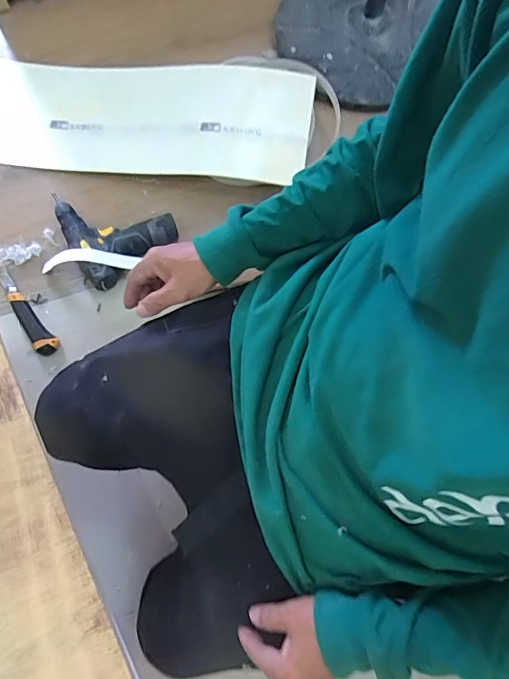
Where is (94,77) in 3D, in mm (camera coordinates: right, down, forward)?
(-334, -529, 902)

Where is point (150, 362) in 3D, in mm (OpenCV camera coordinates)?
(-123, 27, 506)

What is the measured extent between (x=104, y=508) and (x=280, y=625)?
36.0 centimetres

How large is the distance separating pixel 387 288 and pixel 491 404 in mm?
120

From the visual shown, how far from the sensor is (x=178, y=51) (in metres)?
1.02

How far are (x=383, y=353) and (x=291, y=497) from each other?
184 millimetres

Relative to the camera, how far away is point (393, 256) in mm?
361

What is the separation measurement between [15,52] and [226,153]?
562 mm

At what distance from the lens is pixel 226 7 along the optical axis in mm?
1033

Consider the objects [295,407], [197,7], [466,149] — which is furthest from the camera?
[197,7]

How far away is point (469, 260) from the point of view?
262mm

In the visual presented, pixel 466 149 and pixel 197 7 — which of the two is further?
pixel 197 7

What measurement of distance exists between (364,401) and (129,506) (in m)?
0.51

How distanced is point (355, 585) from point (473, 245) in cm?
34.2

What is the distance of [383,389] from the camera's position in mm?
344

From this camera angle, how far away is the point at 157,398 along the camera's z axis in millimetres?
508

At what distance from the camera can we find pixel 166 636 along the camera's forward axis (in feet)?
1.81

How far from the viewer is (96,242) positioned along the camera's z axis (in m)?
0.80

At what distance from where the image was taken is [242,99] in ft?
2.87

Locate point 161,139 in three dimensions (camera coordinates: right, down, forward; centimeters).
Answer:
(-18.5, -37.5, 84.8)

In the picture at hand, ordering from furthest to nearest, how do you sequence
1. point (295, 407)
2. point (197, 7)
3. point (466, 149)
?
1. point (197, 7)
2. point (295, 407)
3. point (466, 149)

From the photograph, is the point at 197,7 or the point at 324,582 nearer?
the point at 324,582
